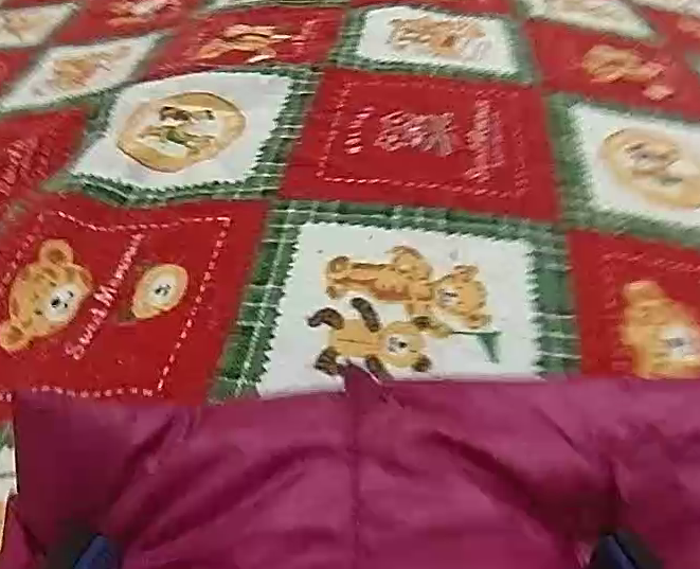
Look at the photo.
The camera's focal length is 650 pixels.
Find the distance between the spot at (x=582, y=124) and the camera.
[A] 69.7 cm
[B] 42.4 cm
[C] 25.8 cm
C
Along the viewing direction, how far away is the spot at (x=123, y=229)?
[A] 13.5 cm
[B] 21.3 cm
B
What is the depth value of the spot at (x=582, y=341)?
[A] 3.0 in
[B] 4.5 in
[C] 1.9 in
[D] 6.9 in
D
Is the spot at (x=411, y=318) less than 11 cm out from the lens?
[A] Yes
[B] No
B
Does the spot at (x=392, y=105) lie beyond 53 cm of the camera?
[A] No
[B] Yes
A
